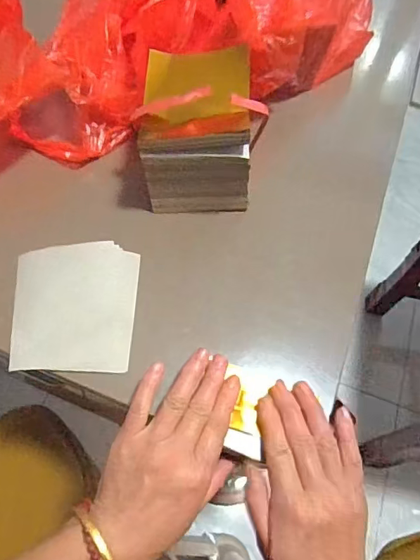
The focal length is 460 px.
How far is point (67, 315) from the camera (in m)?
0.388
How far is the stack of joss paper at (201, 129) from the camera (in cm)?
41.1
